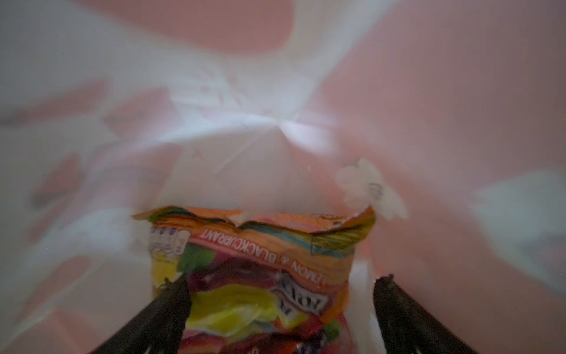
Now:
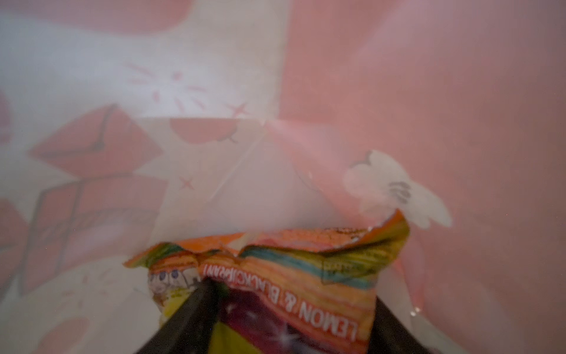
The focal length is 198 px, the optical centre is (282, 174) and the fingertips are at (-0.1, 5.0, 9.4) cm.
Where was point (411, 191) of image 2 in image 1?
[383, 191]
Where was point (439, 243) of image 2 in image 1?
[397, 229]
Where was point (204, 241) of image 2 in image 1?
[209, 210]
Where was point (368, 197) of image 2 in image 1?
[351, 191]
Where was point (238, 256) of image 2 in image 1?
[239, 227]
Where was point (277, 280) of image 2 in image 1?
[274, 248]
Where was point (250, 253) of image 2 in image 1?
[250, 227]
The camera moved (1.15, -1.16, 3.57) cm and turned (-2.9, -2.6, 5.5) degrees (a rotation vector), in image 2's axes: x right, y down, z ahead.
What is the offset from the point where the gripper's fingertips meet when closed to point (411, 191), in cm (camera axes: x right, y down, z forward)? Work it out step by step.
Same point in image 1: (383, 191)
Lens distortion: small
Corrected for the turn = (383, 191) rotated by (2.9, 2.6, -5.5) degrees = (395, 171)
Disparity in y = 171 - 191 = -20 px
Pixels from centre = 171 - 174 = -3 px
Depth = (focal length * move down - pixels from centre * move ahead) / disparity = (198 * (-1.16) - (-3) * 3.57) / (-20) = (-229.68 - (-10.71)) / (-20) = -218.97 / (-20) = 10.9 cm
Right of the camera = (x - centre x) * depth / focal length = (411 - 282) * 10.9 / 198 = 7.1 cm
Down from the camera = (y - centre y) * depth / focal length = (191 - 174) * 10.9 / 198 = 0.9 cm
From the fingertips = (right, down, depth) - fingertips = (7.1, 0.9, 10.9) - (-0.1, 5.0, 9.4) = (7.2, -4.1, 1.5) cm
Would closing now pinch that exact spot? no
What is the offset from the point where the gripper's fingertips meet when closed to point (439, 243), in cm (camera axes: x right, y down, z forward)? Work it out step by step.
Same point in image 1: (397, 229)
Lens distortion: small
Corrected for the turn = (397, 229) rotated by (2.9, 2.6, -5.5) degrees = (412, 208)
Disparity in y = 208 - 243 = -35 px
Pixels from centre = 208 - 174 = 34 px
Depth = (focal length * move down - pixels from centre * move ahead) / disparity = (198 * (-1.16) - 34 * 3.57) / (-35) = (-229.68 - 121.38) / (-35) = -351.06 / (-35) = 10.0 cm
Right of the camera: about 7.9 cm
Down from the camera: about 3.3 cm
From the fingertips = (right, down, depth) - fingertips = (7.9, 3.3, 10.0) - (-0.1, 5.0, 9.4) = (8.0, -1.7, 0.6) cm
Would closing now pinch that exact spot? no
